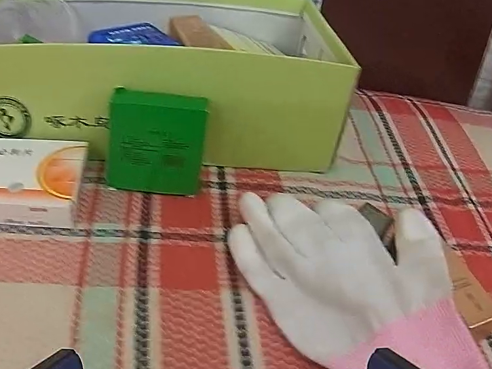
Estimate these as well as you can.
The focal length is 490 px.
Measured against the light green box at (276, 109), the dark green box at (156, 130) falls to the left in the image.
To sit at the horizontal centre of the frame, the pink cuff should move left.
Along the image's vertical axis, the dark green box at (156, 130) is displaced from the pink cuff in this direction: up.
